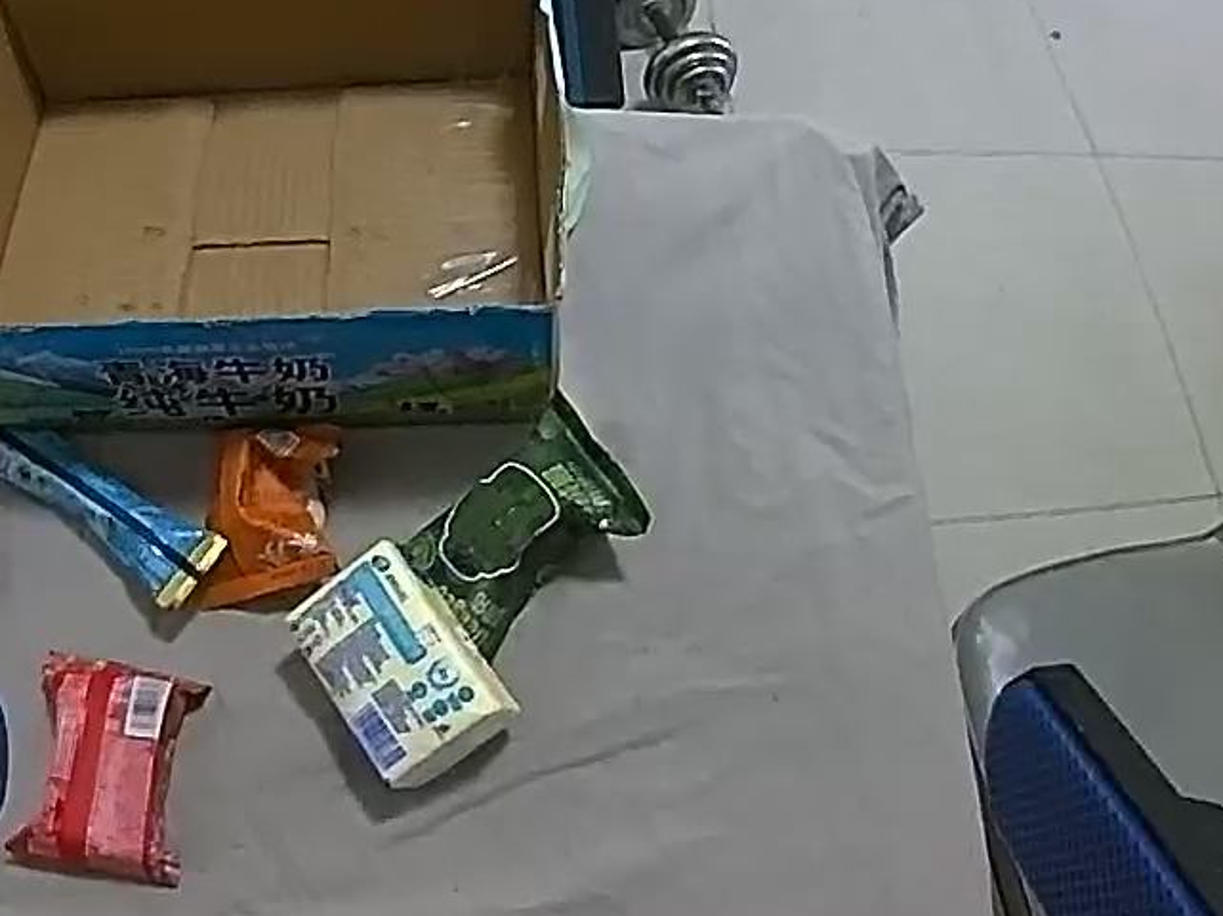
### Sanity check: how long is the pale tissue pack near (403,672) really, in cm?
Estimated 12.3 centimeters.

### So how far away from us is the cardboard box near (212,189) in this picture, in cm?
79.1 centimeters from the camera.

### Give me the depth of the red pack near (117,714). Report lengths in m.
It's about 0.610 meters away.

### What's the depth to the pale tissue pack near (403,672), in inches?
It's roughly 24.5 inches from the lens.

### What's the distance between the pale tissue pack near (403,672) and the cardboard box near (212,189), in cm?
About 36.0 centimeters, straight-line.

